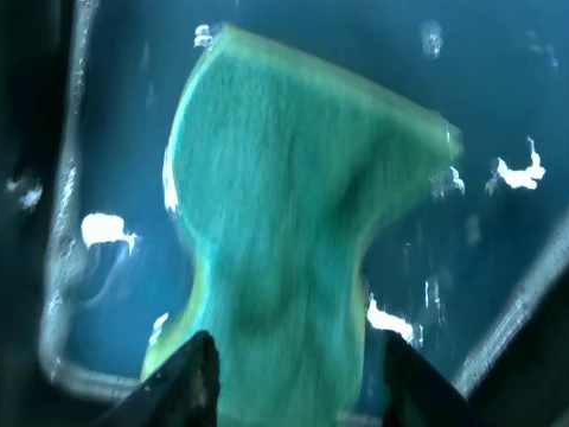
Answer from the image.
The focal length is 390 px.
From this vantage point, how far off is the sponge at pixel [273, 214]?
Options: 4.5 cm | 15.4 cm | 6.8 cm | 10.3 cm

10.3 cm

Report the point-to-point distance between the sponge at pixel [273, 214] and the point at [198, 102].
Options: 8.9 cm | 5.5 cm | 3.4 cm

3.4 cm

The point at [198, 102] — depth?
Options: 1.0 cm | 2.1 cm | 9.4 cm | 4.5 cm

9.4 cm

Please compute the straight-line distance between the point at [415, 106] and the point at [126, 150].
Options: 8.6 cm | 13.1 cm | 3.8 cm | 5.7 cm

8.6 cm

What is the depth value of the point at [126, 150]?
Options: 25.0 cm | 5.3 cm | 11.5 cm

11.5 cm

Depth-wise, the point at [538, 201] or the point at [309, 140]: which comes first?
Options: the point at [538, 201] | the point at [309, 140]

the point at [309, 140]

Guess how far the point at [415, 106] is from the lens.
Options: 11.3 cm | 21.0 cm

11.3 cm

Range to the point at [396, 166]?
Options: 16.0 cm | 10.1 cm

10.1 cm

